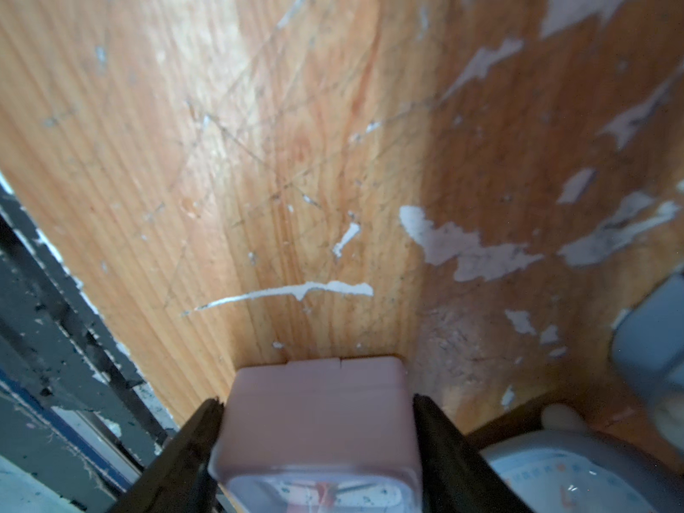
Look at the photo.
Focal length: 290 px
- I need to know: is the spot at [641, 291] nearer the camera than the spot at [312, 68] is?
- no
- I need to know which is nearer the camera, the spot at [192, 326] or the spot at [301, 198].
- the spot at [301, 198]
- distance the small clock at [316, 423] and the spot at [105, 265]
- about 7.3 cm
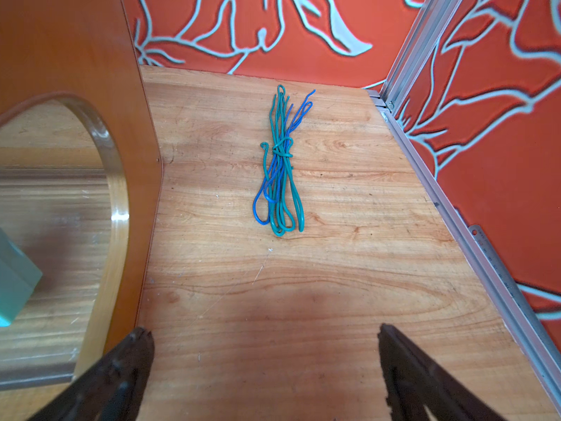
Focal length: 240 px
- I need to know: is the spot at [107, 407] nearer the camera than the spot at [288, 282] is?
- yes
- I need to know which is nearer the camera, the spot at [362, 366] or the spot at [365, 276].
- the spot at [362, 366]
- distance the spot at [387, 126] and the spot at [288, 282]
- about 28.9 cm
